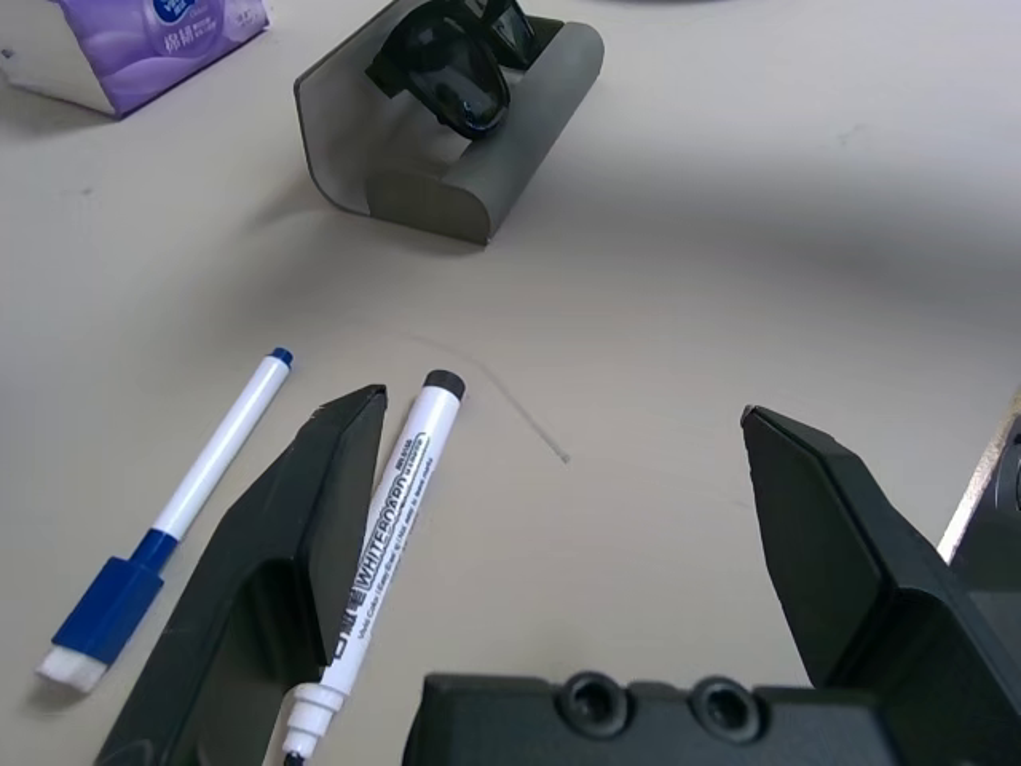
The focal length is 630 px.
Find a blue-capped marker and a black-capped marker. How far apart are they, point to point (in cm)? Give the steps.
Blue-capped marker: pixel (192, 487), depth ≈ 20.4 cm
Black-capped marker: pixel (383, 559), depth ≈ 18.5 cm
Difference in the image plane ≈ 6.9 cm
Depth difference = 20.4 - 18.5 = 1.9 cm
Distance = √(difference in the image plane² + depth difference²) = √(6.9² + 1.9²) = 7.2 cm
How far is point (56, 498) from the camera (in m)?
0.210
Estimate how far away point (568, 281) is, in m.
0.262
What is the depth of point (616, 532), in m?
0.197
